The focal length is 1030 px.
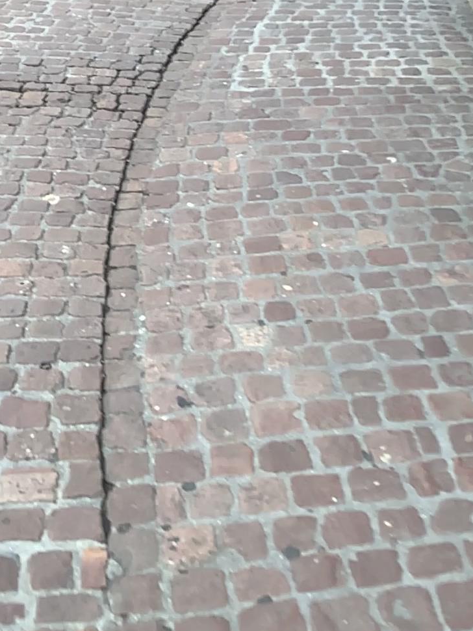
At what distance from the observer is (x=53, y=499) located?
2090mm

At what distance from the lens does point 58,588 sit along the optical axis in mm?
1919

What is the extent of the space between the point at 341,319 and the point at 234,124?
4.12 feet

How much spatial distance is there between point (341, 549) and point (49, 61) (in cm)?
276

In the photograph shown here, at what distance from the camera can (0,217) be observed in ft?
9.89

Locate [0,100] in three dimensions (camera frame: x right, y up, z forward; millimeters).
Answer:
(-880, 796, 3755)

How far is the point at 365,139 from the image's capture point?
3.44 meters

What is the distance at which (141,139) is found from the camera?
3.50 m

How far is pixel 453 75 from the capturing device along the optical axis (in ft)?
12.9

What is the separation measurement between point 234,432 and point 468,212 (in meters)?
1.13

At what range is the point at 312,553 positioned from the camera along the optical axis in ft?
6.46

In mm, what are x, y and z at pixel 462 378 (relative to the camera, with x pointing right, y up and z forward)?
(497, -134, 2349)

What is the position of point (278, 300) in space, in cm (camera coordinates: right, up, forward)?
(10, 4, 264)

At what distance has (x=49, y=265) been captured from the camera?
280 centimetres

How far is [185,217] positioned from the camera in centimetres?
302
